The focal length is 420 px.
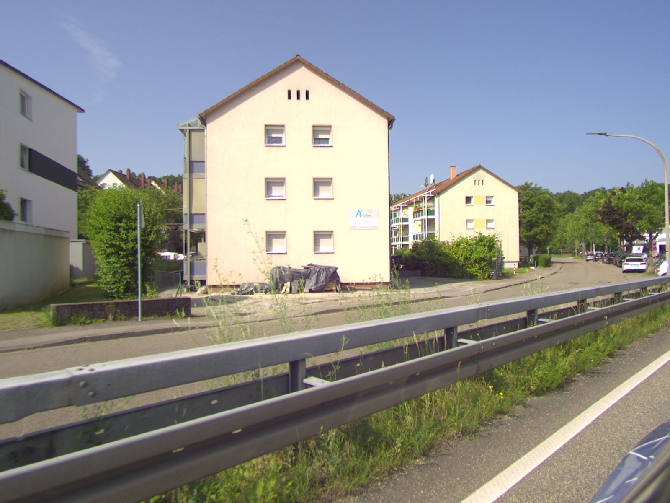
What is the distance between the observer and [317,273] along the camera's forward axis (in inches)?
764

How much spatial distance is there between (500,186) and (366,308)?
39.7 metres

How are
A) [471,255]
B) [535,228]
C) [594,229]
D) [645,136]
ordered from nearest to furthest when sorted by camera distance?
1. [645,136]
2. [471,255]
3. [535,228]
4. [594,229]

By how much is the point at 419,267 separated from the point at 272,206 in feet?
71.2

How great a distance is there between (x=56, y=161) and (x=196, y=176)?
11.7 meters

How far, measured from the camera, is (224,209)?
804 inches

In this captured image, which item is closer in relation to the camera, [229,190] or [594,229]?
[229,190]

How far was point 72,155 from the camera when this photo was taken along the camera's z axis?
28.6 metres

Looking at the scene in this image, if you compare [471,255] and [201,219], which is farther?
[471,255]

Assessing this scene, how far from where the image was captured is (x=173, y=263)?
1359 inches

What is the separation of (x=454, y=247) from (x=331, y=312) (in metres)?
19.7

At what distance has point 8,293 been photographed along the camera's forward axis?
445 inches

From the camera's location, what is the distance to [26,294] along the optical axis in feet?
40.7

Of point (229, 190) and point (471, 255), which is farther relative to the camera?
point (471, 255)

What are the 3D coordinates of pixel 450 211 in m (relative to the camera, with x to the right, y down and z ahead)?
(13.03, -4.34, 47.87)

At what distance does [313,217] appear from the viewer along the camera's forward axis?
21.0m

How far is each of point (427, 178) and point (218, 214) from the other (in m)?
44.9

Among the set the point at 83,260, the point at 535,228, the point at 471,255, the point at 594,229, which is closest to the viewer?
the point at 83,260

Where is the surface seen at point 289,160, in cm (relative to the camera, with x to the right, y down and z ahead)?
(-228, -441, 2090)

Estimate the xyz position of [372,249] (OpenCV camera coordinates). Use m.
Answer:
(1.90, -0.10, 21.48)

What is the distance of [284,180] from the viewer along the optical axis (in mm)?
20979

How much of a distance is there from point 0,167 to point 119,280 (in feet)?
38.3

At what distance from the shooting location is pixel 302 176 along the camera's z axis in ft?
68.8
